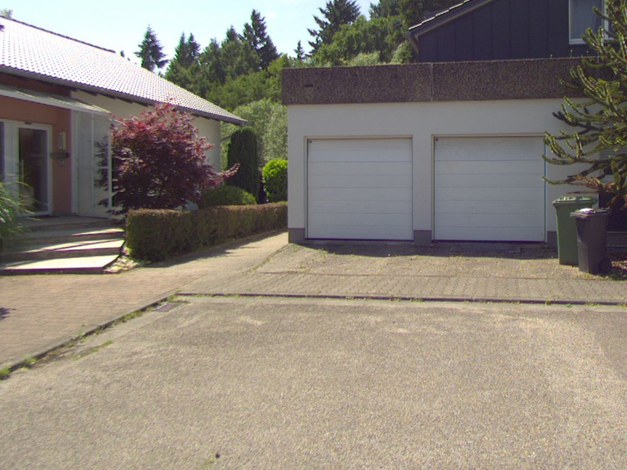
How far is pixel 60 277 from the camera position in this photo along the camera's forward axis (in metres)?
9.64

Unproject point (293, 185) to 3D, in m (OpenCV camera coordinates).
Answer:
(-0.39, -1.01, 12.53)

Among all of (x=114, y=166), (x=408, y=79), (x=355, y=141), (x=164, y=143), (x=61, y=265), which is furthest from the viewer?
(x=114, y=166)

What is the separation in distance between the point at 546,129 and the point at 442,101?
2171 millimetres

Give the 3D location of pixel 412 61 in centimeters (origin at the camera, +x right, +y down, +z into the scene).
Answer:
(200, -335, 1135)

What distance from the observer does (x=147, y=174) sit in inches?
530

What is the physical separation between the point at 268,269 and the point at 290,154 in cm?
348

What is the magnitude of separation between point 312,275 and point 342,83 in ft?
15.2

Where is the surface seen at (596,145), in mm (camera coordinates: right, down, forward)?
(4779, -1422, 9233)

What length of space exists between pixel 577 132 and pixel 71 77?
454 inches

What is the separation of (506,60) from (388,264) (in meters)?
4.66

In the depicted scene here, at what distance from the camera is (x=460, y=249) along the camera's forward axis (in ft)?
35.7

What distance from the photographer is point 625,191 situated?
852 cm

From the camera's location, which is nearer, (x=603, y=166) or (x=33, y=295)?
(x=33, y=295)

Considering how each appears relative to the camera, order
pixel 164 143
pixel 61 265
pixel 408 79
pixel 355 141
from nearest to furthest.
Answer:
1. pixel 61 265
2. pixel 408 79
3. pixel 355 141
4. pixel 164 143

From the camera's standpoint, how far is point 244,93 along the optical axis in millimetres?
80816

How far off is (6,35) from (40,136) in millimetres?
3766

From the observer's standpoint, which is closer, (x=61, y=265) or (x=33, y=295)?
(x=33, y=295)

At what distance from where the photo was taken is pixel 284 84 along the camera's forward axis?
40.4 ft

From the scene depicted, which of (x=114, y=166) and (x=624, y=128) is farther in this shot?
(x=114, y=166)

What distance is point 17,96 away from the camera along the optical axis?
1163 cm

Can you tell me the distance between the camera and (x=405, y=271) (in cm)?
903

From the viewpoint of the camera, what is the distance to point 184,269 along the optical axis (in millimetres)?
10388
